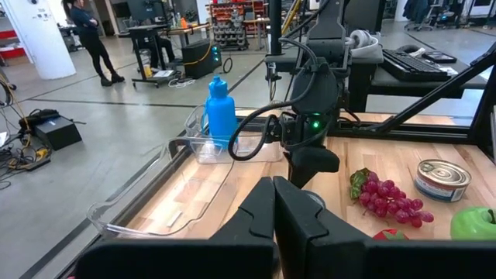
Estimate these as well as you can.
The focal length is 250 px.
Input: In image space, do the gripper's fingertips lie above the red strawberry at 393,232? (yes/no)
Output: yes
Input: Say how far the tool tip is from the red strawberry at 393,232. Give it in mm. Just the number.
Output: 328
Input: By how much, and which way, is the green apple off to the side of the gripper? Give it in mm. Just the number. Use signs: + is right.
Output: +305
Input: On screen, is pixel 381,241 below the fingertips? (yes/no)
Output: yes
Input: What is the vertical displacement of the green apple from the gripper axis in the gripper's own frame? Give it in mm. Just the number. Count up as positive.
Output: -171
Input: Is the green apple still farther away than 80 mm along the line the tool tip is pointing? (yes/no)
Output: yes
